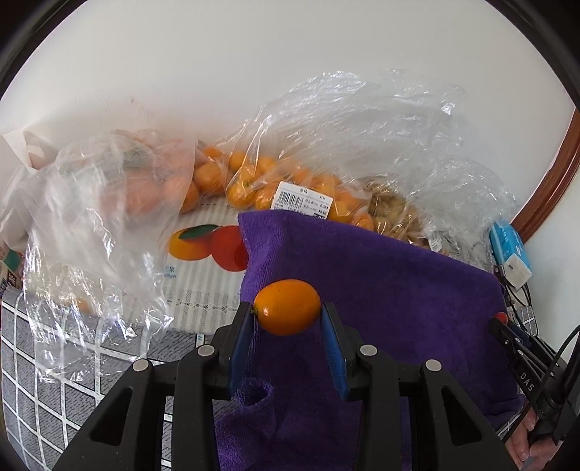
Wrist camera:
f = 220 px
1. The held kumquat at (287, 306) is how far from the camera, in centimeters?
Around 10.7cm.
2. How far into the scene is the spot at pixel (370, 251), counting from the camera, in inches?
The spot at pixel (370, 251) sits about 7.9in away.
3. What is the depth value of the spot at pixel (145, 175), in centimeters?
I'd say 15.9cm.
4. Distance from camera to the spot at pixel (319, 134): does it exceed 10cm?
Yes.
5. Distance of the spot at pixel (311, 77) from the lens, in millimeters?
I'd say 199mm.
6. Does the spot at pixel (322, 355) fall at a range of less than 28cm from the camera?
Yes.
